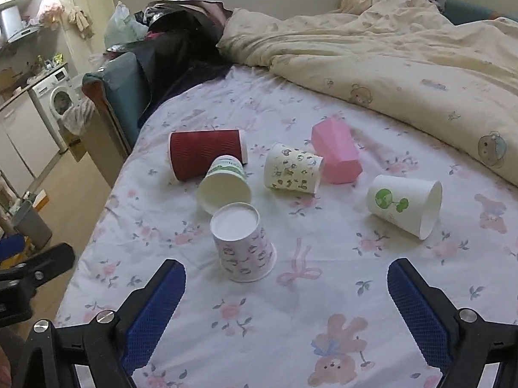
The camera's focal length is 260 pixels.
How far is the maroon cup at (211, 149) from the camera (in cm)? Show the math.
Actual size ≈ 12.4 cm
Endpoints: (169, 158), (244, 143)
Size in pixels = √((244 - 169)² + (158 - 143)²) = 76 px
Depth = focal length · actual size / size in pixels = 260 · 12.4 / 76 = 42.4 cm
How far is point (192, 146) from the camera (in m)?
0.404
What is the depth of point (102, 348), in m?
0.052
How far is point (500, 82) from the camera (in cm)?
40.7
